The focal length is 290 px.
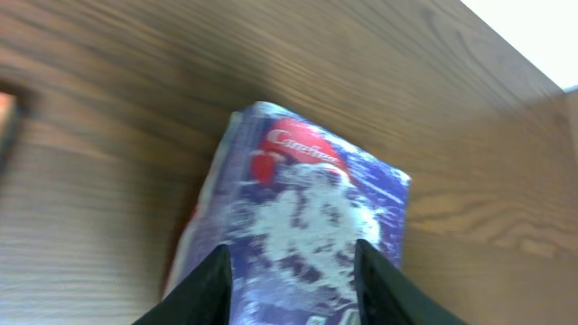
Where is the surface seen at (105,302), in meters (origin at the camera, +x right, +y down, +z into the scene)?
(-0.091, 0.072, 0.146)

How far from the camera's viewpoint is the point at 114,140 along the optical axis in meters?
0.163

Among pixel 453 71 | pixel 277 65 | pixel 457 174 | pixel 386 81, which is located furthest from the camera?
pixel 453 71

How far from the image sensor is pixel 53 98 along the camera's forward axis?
0.153 m

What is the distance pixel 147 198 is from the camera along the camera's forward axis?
0.166 meters

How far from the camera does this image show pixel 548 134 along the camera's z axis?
518mm

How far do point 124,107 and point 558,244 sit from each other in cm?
60.1

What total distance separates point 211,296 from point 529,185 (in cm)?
52.9

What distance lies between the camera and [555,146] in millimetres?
524

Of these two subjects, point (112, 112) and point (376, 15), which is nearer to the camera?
point (112, 112)

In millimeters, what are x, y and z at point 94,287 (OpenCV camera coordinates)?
(-96, 63, 146)

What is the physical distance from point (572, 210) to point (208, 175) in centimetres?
62.9

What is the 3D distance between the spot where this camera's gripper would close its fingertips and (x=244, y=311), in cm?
4.2

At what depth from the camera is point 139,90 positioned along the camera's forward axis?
0.577 feet

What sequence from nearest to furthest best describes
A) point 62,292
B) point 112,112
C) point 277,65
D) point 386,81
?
point 62,292, point 112,112, point 277,65, point 386,81

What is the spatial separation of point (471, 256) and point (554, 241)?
0.770 ft

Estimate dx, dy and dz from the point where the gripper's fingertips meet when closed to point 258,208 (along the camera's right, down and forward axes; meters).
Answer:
(-0.012, -0.013, 0.040)

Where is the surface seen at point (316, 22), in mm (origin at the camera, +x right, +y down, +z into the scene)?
(28, -128, 269)

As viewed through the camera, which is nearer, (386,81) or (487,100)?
(386,81)

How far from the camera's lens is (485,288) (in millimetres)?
321

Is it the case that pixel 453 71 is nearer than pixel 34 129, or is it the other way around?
pixel 34 129

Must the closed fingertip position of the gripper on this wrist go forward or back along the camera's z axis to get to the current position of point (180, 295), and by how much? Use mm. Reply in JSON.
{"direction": "back", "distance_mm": 31}

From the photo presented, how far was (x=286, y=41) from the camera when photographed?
0.245 meters

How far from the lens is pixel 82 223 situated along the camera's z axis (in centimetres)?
14.9

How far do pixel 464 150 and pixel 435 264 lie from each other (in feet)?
0.504

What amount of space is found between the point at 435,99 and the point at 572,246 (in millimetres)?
371

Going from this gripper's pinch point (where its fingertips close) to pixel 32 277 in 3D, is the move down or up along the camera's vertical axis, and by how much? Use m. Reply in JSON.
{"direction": "down", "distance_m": 0.019}
